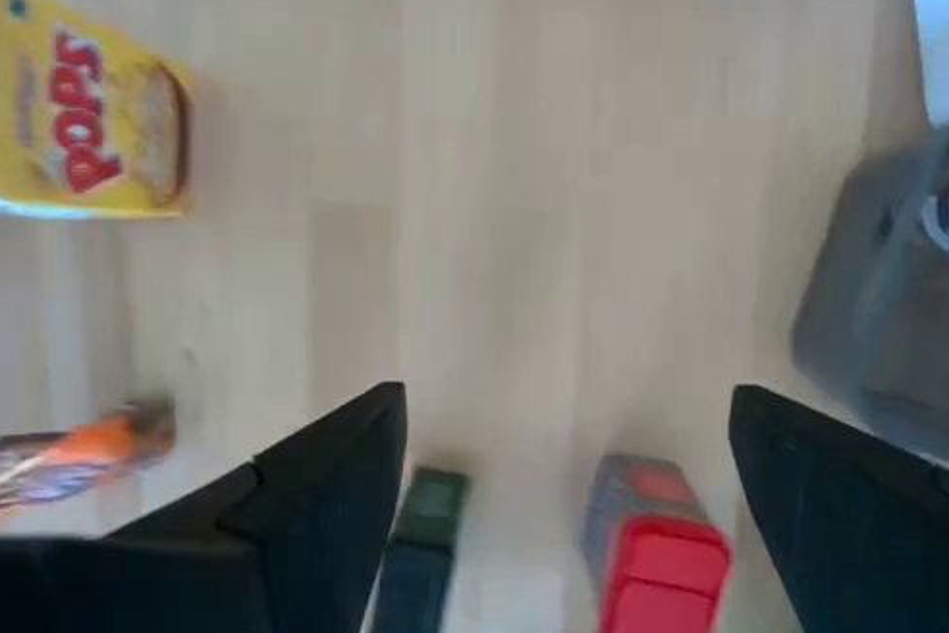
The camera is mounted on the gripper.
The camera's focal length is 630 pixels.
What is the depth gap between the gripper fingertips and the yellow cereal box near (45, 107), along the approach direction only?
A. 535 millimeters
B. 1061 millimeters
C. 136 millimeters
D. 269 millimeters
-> C
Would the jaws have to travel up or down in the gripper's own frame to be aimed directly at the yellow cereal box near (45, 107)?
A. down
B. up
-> B
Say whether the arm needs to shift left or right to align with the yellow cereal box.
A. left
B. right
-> A
